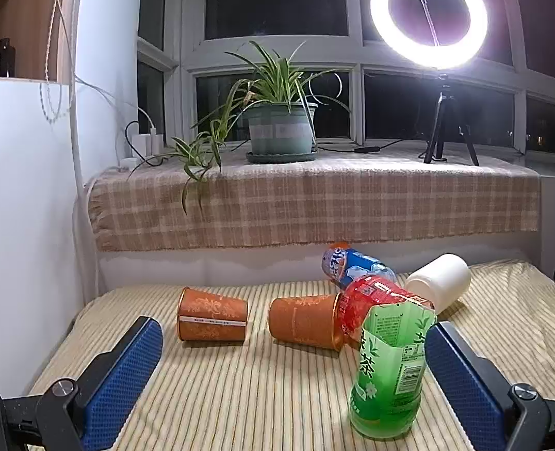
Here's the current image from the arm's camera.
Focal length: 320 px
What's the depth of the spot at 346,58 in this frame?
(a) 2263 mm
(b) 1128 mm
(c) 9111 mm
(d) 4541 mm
b

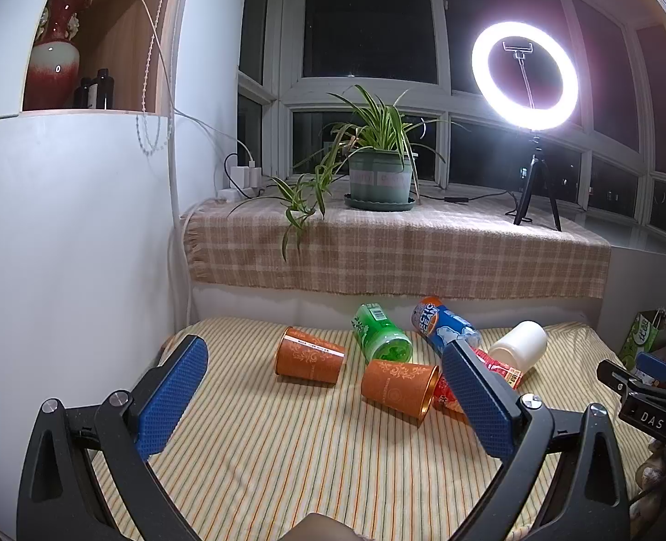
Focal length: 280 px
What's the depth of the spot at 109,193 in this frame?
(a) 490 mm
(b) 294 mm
b

